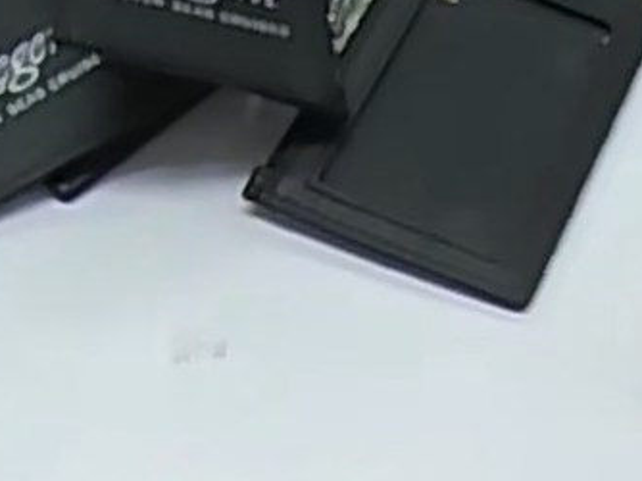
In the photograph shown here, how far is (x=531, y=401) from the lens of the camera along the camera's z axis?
296mm

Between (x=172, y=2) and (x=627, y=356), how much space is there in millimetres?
137

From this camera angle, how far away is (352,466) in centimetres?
28.7

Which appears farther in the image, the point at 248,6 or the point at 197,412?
the point at 248,6

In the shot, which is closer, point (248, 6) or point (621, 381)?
point (621, 381)

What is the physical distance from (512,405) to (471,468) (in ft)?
0.060

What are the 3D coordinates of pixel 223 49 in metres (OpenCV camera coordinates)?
(-0.024, -0.046, 0.321)

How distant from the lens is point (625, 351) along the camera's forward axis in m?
0.305

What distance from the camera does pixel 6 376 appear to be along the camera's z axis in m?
0.305

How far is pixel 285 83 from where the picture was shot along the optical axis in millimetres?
323

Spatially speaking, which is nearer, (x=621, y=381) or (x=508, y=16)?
(x=621, y=381)

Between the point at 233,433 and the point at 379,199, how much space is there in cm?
7.0

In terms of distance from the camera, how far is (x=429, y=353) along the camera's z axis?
302mm

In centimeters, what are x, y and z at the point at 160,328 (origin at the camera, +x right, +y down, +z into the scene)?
(-3.8, 2.1, 31.0)

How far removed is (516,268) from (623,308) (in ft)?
0.086

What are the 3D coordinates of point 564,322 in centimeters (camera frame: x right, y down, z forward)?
(5.6, 1.9, 30.9)

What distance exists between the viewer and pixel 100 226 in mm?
329

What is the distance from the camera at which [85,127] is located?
13.17 inches

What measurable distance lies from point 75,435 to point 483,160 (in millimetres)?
120

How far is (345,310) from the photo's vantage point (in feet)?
1.014

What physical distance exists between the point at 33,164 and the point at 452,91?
0.109m
